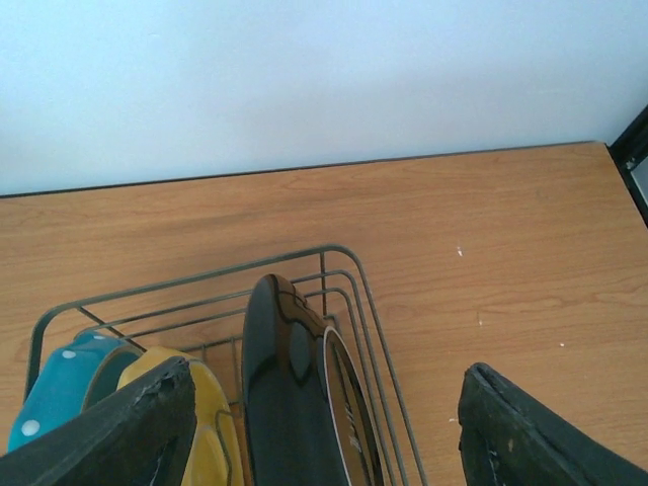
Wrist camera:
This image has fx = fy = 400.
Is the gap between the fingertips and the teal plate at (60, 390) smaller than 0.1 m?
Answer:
no
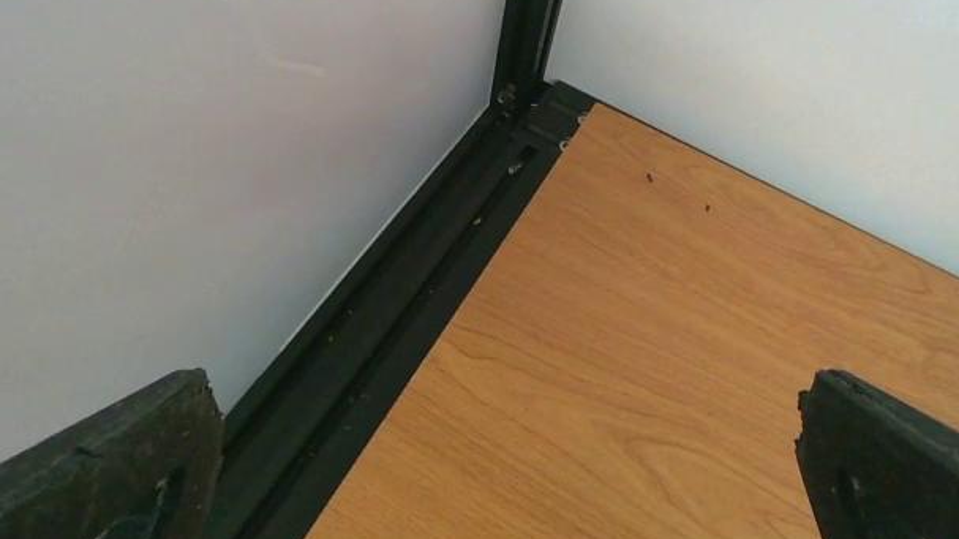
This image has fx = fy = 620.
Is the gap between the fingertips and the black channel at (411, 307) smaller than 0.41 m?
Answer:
yes
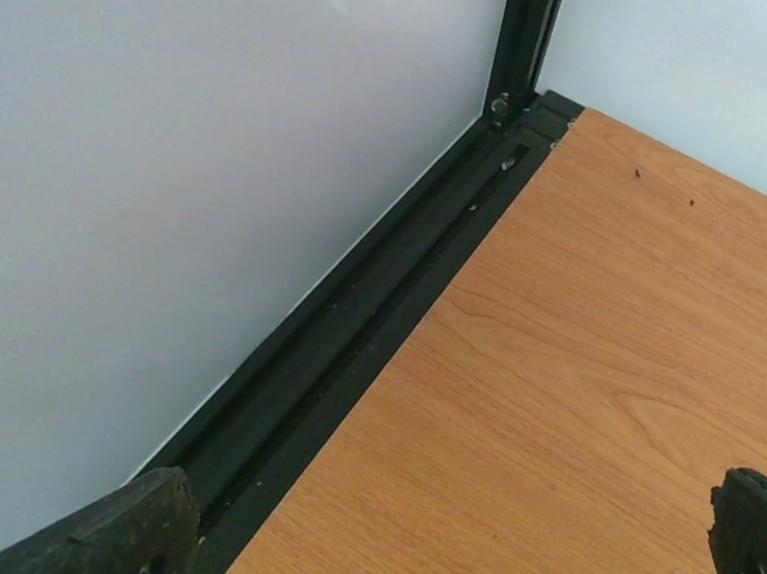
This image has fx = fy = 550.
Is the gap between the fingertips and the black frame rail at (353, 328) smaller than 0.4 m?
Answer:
yes
